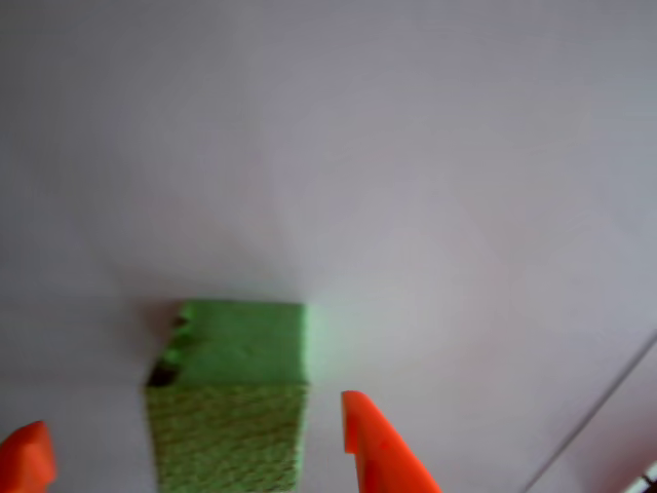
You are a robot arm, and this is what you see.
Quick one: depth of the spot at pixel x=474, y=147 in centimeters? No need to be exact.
9
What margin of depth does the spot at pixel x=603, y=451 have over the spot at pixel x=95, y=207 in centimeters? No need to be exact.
4
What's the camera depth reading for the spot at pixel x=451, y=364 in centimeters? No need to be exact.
11
